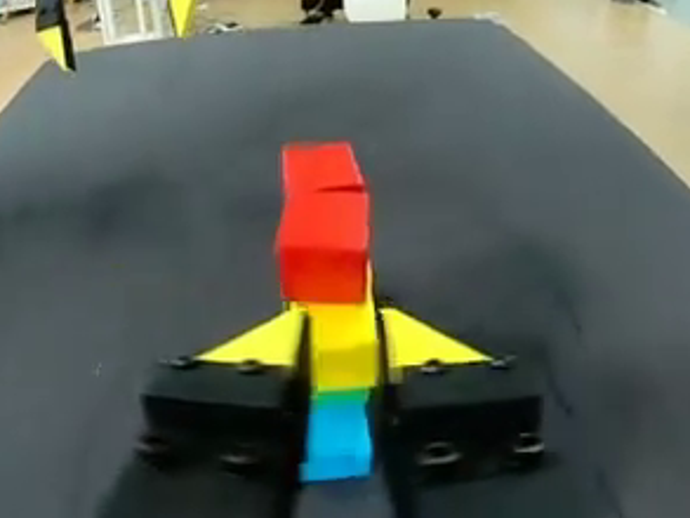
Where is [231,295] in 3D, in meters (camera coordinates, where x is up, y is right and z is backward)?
(-0.024, -0.069, -0.301)

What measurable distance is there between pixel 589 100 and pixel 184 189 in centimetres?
42.2

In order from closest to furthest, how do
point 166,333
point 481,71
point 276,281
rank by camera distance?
point 166,333 → point 276,281 → point 481,71

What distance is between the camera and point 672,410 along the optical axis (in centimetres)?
22.4

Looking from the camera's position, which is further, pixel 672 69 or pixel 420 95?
pixel 672 69

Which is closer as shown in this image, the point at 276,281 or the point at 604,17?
the point at 276,281

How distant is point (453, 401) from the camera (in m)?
0.078

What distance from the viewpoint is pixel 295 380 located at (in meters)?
0.092

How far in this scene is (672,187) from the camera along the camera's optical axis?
1.185ft

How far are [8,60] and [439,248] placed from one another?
3.422 metres

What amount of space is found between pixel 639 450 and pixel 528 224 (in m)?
0.183

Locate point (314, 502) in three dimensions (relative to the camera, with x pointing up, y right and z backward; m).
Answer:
(-0.114, -0.014, -0.209)

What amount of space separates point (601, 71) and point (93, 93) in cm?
255.2

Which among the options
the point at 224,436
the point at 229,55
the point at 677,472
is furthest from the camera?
the point at 229,55

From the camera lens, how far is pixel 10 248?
0.320 meters

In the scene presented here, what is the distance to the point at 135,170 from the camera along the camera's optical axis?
39.4 cm

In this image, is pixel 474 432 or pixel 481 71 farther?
pixel 481 71

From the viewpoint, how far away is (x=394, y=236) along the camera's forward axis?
33.7 cm

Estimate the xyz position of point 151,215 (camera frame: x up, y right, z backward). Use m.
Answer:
(0.027, -0.144, -0.353)

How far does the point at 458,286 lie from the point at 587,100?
318mm

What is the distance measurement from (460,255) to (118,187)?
271mm

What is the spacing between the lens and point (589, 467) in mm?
210

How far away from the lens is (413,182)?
0.382 meters
